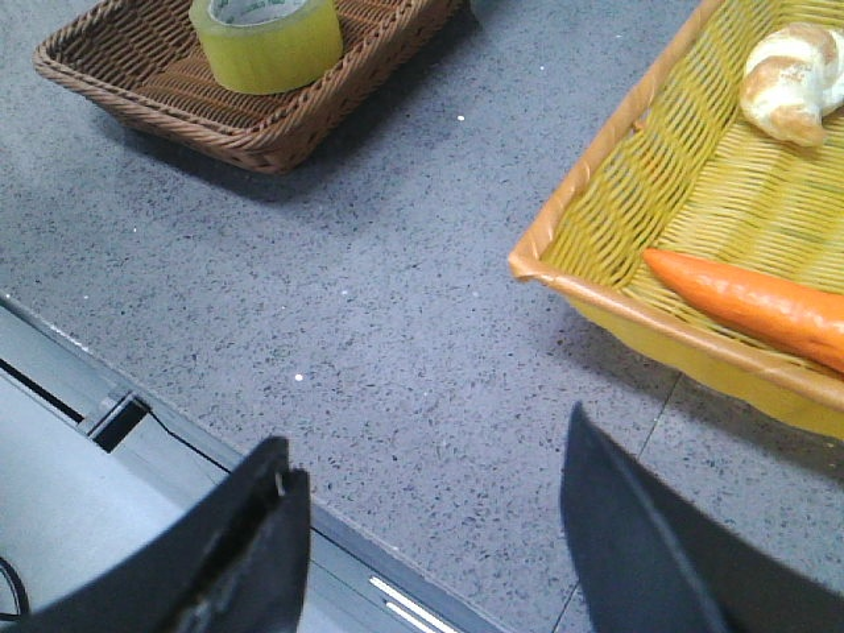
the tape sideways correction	Left: 0.114 m
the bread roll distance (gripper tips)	0.392 m
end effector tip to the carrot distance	0.249 m
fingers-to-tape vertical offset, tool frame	Up: 0.077 m
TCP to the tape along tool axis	0.417 m
